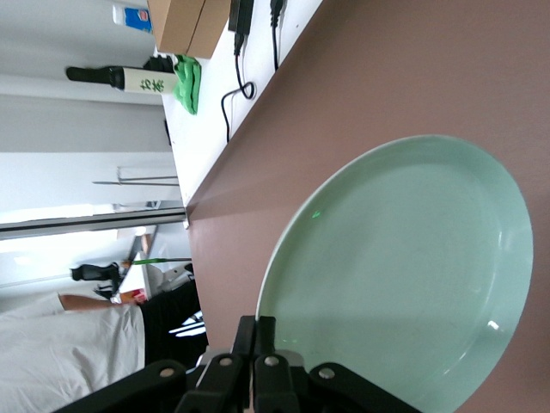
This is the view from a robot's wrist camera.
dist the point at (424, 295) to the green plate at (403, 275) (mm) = 19
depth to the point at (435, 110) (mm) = 349
